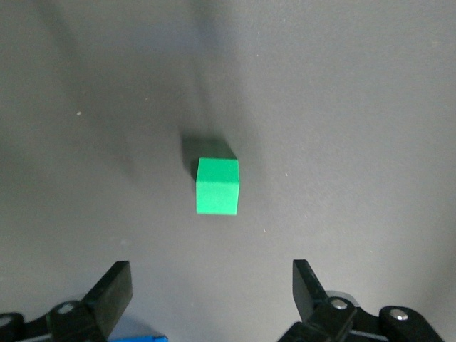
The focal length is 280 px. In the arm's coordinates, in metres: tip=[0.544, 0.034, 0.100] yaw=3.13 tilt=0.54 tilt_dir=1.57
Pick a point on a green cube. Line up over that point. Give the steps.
Green cube: at (217, 176)
Spot straight below the gripper: (215, 195)
Gap right in the picture ≈ 0.002 m
Gap up in the picture ≈ 0.012 m
Picture right, in the arm's axes = (cos(yaw), sin(yaw)) = (cos(3.13), sin(3.13)) = (-1.000, 0.012)
Picture up, in the arm's axes = (-sin(yaw), cos(yaw)) = (-0.012, -1.000)
Move = gap right × picture right + gap up × picture up = 0.002 × (-1.000, 0.012) + 0.012 × (-0.012, -1.000) = (-0.002, -0.012) m
New position = tip + move = (0.544, 0.034) + (-0.002, -0.012) = (0.542, 0.022) m
Distance to move = √((-0.002)² + (-0.012)²) = 0.012 m
Lined up to begin with (within 0.02 m)? 0.012 < 0.02, so yes
